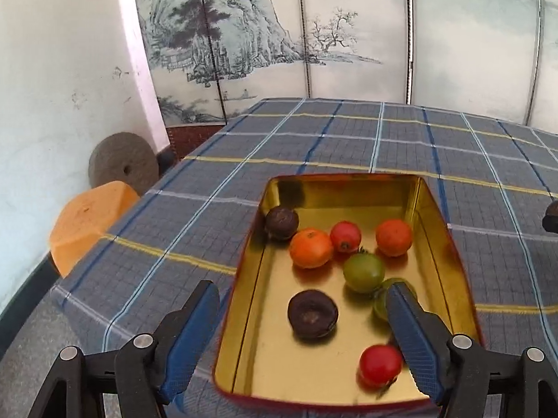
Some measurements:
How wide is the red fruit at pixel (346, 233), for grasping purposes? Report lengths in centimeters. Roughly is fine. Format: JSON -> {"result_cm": 3}
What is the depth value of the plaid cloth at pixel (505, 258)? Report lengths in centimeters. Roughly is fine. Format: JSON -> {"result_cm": 25}
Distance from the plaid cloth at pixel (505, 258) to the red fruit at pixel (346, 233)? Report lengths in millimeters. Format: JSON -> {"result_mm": 186}
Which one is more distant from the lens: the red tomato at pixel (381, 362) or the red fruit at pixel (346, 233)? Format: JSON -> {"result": "red fruit"}
